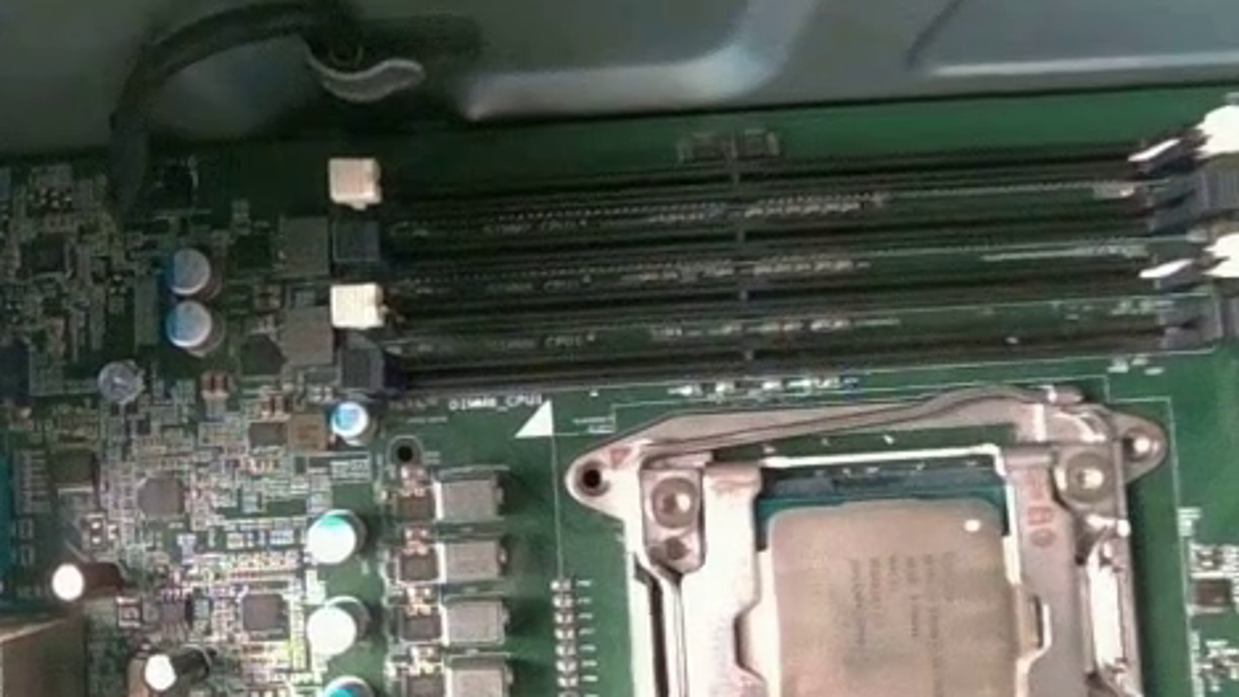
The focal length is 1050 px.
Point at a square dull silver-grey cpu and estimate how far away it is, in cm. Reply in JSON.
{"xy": [881, 595], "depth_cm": 17.1}
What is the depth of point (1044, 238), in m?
0.18
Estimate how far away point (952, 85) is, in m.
0.18
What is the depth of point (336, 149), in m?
0.18
